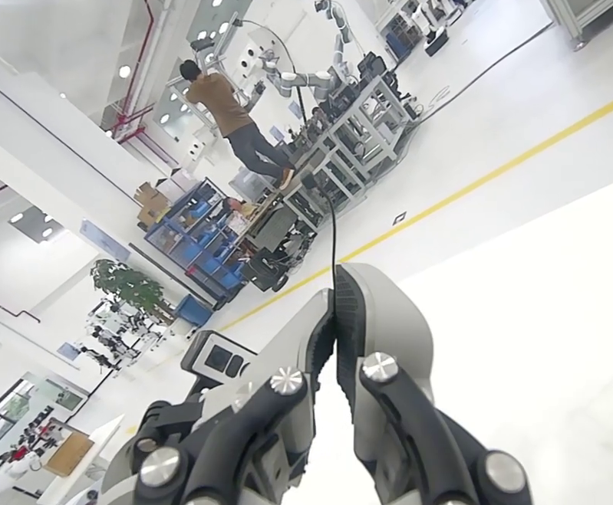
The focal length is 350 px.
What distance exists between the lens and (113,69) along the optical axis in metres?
5.997

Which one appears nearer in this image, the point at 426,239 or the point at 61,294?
the point at 426,239

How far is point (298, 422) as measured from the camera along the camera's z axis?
0.079 m

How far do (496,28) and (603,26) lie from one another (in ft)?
7.649

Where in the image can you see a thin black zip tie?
(329, 212)

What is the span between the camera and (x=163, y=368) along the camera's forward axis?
15.437ft

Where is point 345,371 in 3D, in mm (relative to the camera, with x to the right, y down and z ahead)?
(13, 39, 107)

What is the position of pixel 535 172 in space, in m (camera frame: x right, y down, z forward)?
(1.248, -0.427, 1.810)

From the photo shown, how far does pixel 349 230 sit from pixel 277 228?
43.59 inches

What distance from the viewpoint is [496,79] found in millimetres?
3456

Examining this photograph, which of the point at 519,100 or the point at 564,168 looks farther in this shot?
the point at 519,100

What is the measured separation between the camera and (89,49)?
5.527 m

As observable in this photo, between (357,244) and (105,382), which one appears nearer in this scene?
(357,244)

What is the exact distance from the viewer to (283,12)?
18.833 ft

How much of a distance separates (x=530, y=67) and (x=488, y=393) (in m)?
3.604

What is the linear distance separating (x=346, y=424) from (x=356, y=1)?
656.9cm

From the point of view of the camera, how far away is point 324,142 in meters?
4.208

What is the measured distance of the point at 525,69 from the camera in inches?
118.61
